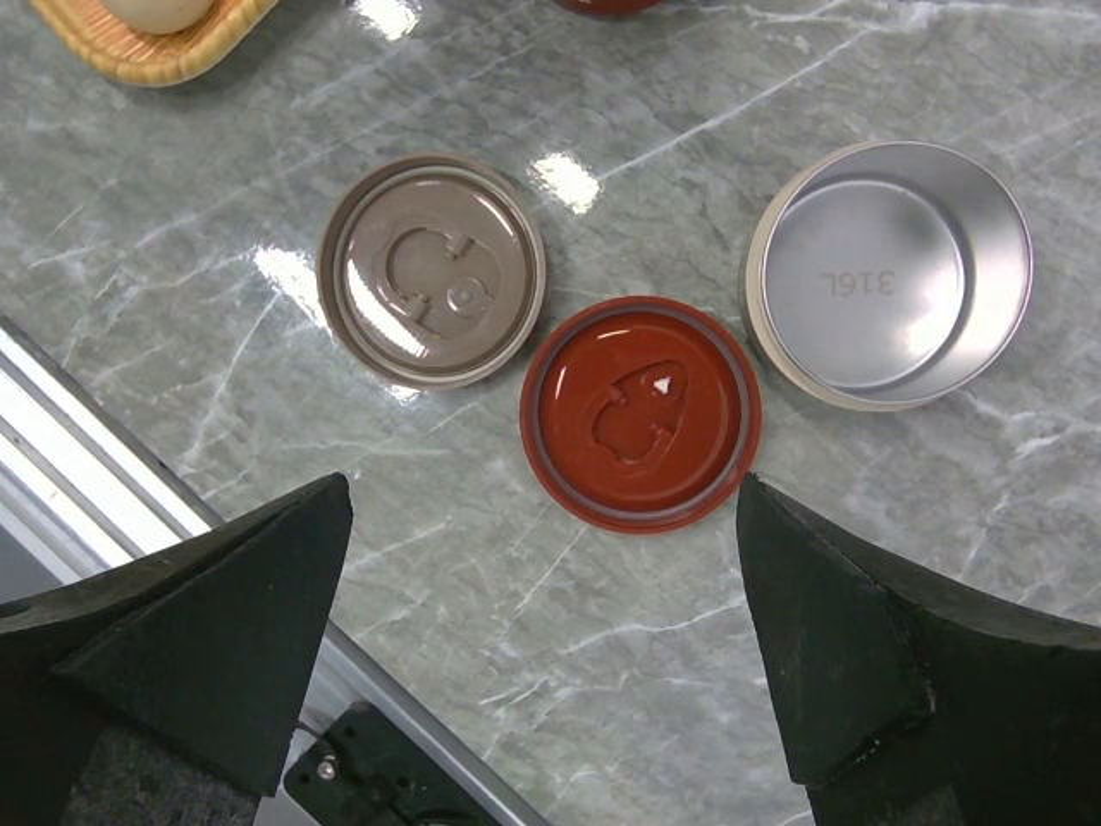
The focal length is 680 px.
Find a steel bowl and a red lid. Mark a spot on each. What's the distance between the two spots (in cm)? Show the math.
Steel bowl: pixel (888, 262), depth ≈ 32.3 cm
Red lid: pixel (640, 405), depth ≈ 34.2 cm
Difference in the image plane ≈ 13.6 cm
Depth difference = 34.2 − 32.3 = 1.9 cm
Distance = √(difference in the image plane² + depth difference²) = √(13.6² + 1.9²) = 13.7 cm
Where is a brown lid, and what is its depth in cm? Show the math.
Pixel: (430, 262)
Opposite edges: (352, 189), (514, 351)
Size in the image = √((514 − 352)² + (351 − 189)²) = 229 px
Physical size ≈ 11.5 cm
Distance from the camera = focal length × physical size / size in the image = 680 × 11.5 / 229 = 34.1 cm
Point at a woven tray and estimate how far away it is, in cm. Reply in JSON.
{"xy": [128, 55], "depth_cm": 33.6}
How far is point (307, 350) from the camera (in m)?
0.363
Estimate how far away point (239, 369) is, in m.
0.368
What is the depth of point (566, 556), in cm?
36.0
